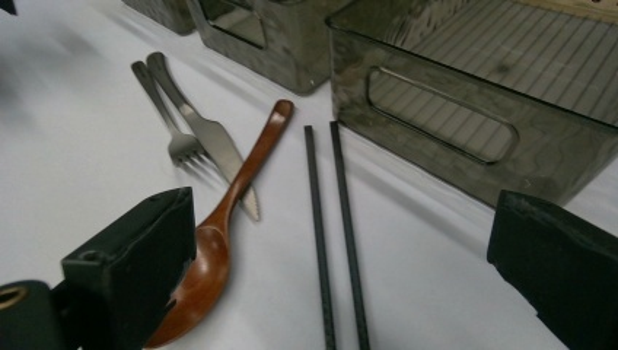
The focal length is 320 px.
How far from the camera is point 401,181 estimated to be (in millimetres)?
200

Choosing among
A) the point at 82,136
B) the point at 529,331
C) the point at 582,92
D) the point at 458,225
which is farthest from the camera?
the point at 82,136

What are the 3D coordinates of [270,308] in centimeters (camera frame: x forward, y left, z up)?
(16.2, 2.0, -6.8)

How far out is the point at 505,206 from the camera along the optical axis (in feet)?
0.265

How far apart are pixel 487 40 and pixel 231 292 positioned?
0.969ft

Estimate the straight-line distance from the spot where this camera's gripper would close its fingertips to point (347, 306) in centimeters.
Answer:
7.6

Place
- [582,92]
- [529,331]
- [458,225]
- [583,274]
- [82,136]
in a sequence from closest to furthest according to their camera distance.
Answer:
[583,274] < [529,331] < [458,225] < [582,92] < [82,136]

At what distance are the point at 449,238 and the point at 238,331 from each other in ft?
0.402

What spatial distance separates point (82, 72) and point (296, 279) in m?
0.317

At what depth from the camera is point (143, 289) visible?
65 mm

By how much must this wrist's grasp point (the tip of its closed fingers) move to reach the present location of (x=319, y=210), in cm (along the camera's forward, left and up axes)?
(7.8, 0.2, -1.5)

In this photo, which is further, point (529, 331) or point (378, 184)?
point (378, 184)

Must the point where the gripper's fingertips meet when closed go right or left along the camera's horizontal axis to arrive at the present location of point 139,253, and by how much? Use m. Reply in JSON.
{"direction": "left", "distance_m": 0.043}

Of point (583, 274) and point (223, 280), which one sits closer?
point (583, 274)

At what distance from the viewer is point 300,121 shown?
0.241 meters

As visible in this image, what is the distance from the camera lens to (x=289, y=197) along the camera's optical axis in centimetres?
20.1

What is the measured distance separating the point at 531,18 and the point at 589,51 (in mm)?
64

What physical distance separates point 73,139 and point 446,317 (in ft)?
0.983

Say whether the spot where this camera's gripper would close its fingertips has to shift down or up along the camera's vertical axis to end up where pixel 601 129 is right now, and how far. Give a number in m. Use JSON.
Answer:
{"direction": "up", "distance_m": 0.024}

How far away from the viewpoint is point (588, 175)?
0.454 feet

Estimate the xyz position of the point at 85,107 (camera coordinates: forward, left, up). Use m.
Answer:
(0.286, 0.203, 0.062)

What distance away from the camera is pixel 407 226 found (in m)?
0.181

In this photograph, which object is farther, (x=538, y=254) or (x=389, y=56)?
(x=389, y=56)

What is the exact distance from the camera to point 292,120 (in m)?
0.244

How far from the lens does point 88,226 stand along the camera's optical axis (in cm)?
20.6

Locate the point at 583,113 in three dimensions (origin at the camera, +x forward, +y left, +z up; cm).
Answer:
(22.0, -19.2, 4.3)

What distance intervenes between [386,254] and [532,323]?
0.073 meters
